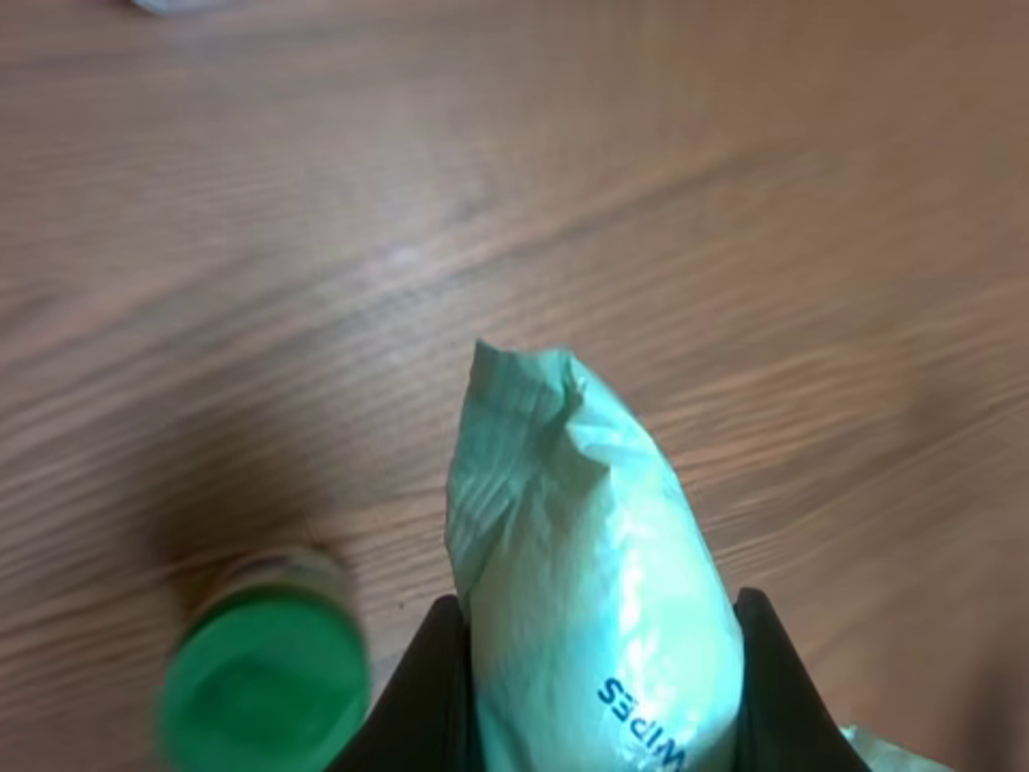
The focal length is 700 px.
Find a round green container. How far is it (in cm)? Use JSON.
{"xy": [269, 683], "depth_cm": 22.5}
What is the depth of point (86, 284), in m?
0.28
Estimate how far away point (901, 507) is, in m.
0.43
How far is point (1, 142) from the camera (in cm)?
27.0
